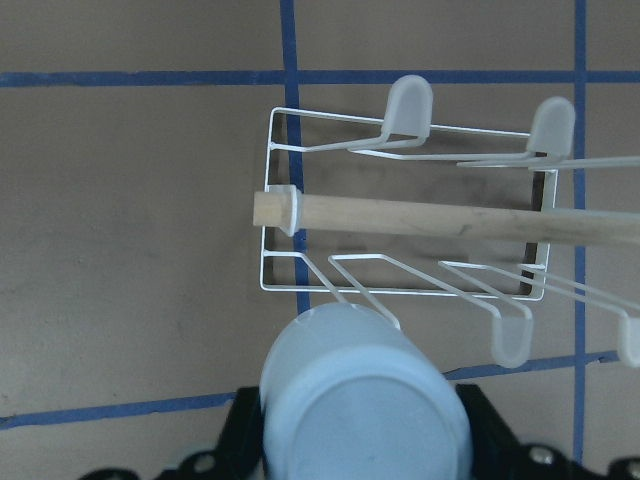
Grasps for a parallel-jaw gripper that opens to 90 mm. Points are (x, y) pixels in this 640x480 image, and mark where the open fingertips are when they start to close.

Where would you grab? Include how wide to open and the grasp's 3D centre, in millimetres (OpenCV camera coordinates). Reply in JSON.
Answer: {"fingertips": [[251, 135], [331, 154]], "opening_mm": 59, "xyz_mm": [-22, -69, 336]}

